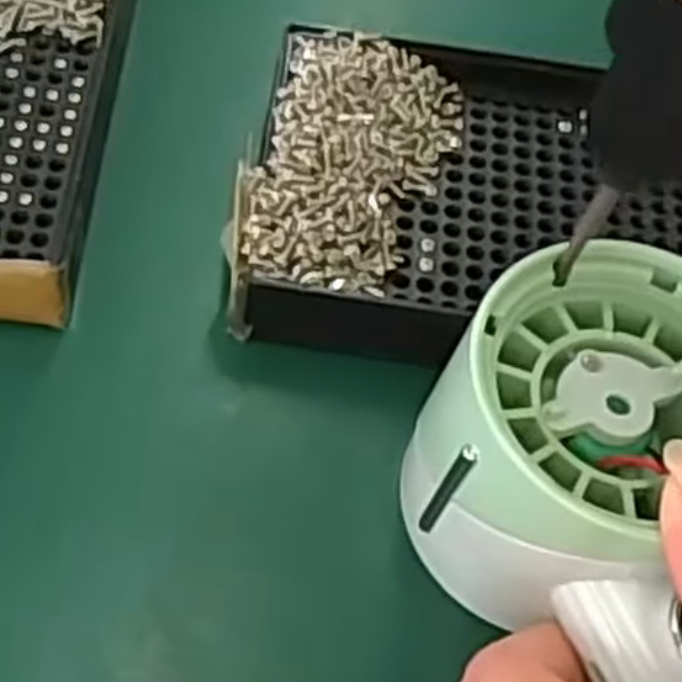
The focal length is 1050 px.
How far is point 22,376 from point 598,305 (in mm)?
136

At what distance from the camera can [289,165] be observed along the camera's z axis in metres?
0.262

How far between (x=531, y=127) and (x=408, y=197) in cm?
4.6

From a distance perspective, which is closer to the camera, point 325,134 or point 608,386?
point 608,386

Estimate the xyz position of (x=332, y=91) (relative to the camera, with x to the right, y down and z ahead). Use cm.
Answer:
(-0.2, -6.5, 27.5)

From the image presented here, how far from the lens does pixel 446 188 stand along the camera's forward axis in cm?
28.1

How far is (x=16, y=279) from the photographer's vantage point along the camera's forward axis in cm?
24.0

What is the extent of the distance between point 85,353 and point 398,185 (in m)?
0.093

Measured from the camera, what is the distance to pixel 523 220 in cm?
28.0

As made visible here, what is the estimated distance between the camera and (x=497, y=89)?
0.304 m

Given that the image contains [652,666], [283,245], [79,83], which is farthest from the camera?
[79,83]

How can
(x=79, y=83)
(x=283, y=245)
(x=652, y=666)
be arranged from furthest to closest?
(x=79, y=83)
(x=283, y=245)
(x=652, y=666)

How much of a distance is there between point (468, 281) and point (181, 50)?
11.9 cm

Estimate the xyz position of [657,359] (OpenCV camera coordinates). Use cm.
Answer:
(6.3, 0.4, 22.0)

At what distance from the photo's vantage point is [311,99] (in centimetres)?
27.1

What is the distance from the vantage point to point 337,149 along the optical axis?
26.7cm

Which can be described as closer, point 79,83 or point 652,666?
point 652,666

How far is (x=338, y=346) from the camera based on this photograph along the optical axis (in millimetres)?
265

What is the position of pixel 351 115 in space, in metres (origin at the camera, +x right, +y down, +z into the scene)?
(0.003, -0.058, 0.273)

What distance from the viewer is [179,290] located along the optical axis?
0.878 feet

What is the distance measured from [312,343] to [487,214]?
2.28 inches

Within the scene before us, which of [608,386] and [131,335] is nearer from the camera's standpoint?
[608,386]

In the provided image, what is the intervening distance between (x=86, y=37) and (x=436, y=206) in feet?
0.357
